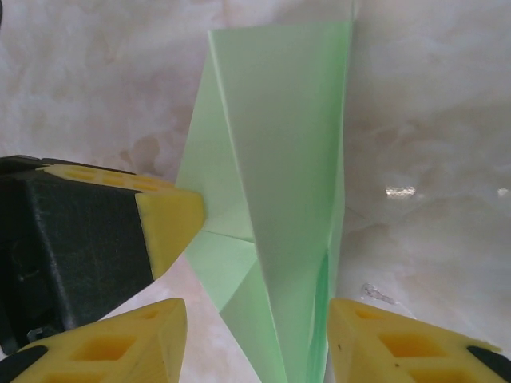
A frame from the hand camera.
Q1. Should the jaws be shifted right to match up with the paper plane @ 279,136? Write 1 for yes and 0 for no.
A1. 1

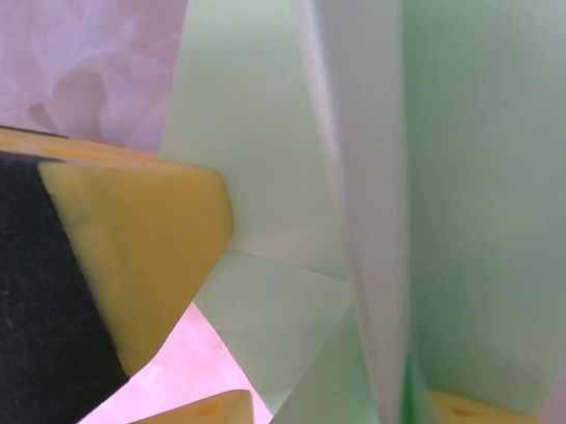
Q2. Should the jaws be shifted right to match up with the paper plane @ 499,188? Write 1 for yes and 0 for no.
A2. 1

